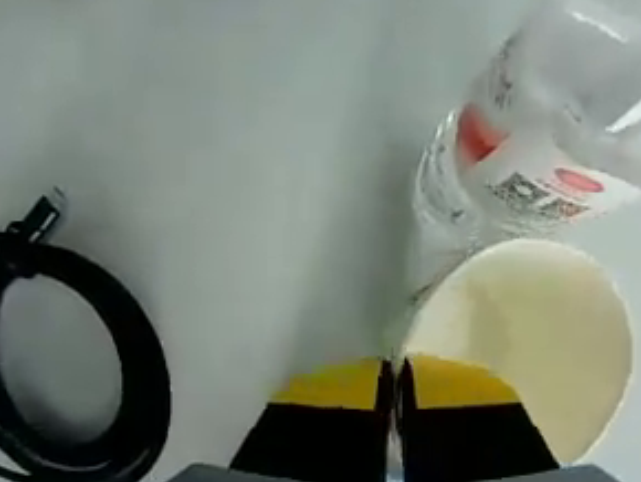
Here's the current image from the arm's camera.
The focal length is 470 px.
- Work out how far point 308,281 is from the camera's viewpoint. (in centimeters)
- About 19 centimeters
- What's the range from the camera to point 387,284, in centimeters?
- About 19 centimeters
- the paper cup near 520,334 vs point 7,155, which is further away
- Point 7,155
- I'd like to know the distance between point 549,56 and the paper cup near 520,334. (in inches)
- About 3 inches
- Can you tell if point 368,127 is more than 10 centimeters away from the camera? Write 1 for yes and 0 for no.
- 1
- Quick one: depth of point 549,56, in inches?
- About 3 inches
